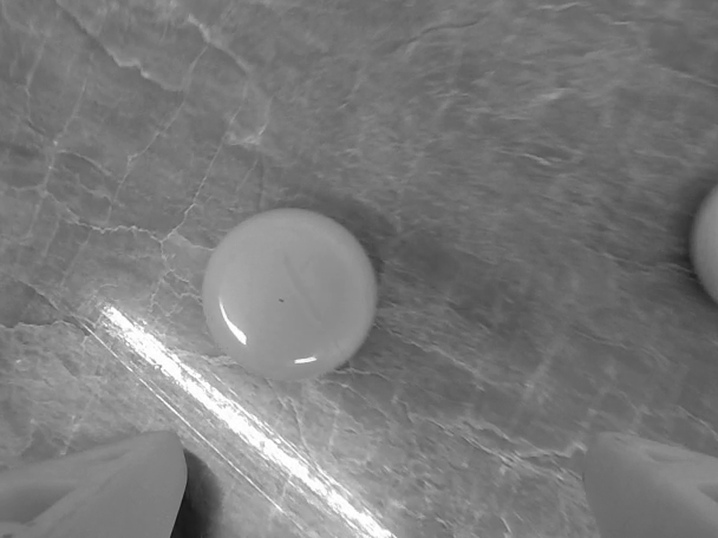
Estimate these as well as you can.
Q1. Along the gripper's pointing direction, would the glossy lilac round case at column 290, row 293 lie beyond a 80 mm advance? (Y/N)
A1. N

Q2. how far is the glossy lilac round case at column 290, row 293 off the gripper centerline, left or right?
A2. 25 mm to the left

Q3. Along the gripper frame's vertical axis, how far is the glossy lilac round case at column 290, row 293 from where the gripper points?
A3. 14 mm up

